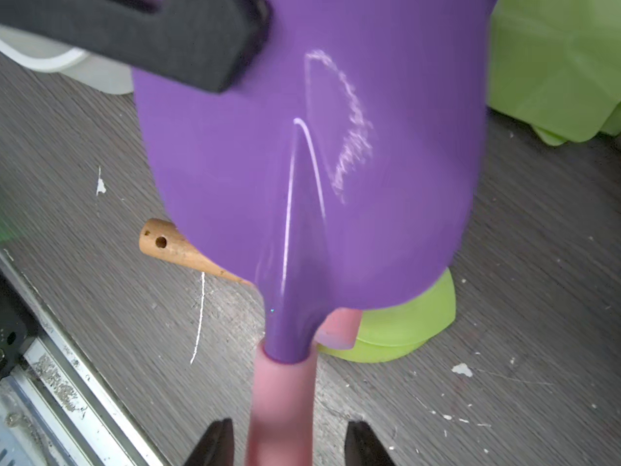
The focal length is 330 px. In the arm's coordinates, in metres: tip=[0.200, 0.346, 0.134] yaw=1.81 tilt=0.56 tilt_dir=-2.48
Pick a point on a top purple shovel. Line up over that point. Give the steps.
Top purple shovel: pixel (317, 169)
Spot straight below the gripper: (298, 436)
Gap right in the picture ~ 0.011 m
Gap up in the picture ~ 0.065 m
Picture right, in the arm's axes = (cos(yaw), sin(yaw)) = (cos(1.81), sin(1.81)) = (-0.237, 0.972)
Picture up, in the arm's axes = (-sin(yaw), cos(yaw)) = (-0.972, -0.237)
Move = gap right * picture right + gap up * picture up = 0.011 * (-0.237, 0.972) + 0.065 * (-0.972, -0.237) = (-0.066, -0.005) m
Target = tip + move = (0.200, 0.346) + (-0.066, -0.005) = (0.134, 0.341) m
Distance to move = sqrt((-0.066)**2 + (-0.005)**2) = 0.066 m
Lined up to begin with (within 0.02 m)? 0.066 >= 0.02, so no
